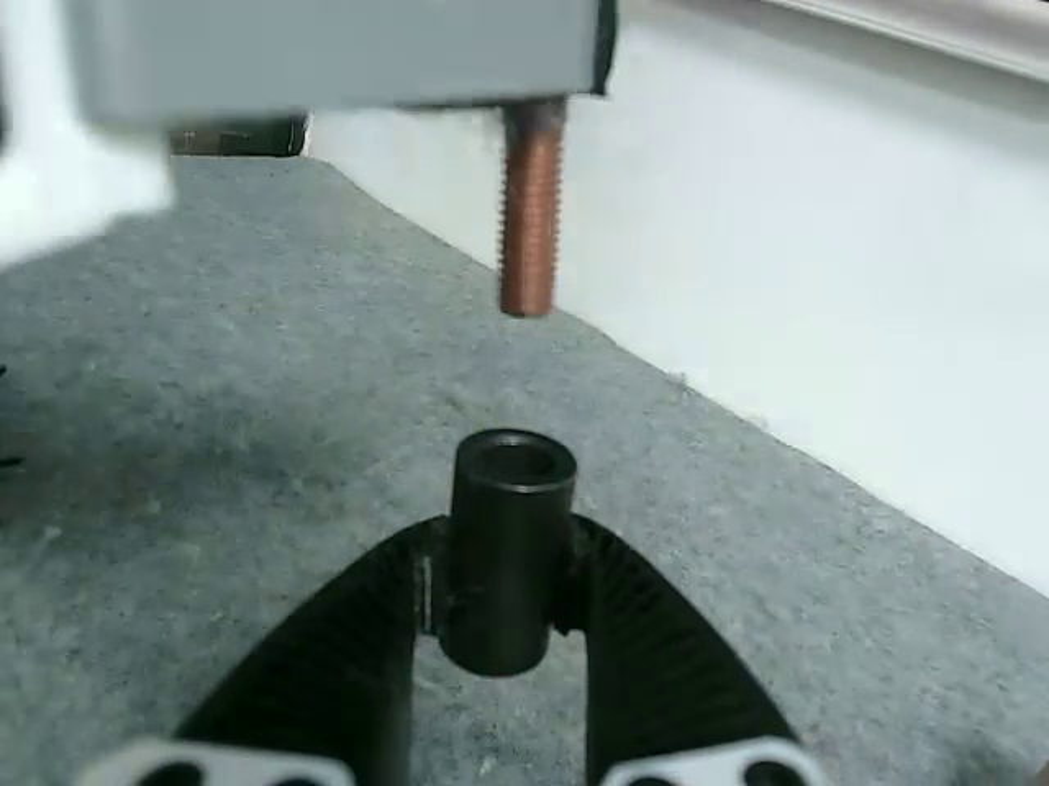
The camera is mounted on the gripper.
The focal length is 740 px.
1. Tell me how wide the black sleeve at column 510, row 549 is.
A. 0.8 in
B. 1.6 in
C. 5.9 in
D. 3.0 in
A
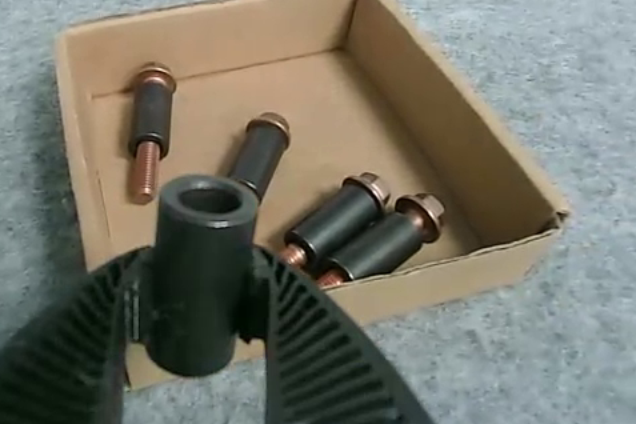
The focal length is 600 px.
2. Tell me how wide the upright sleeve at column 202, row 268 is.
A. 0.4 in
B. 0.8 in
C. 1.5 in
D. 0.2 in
B
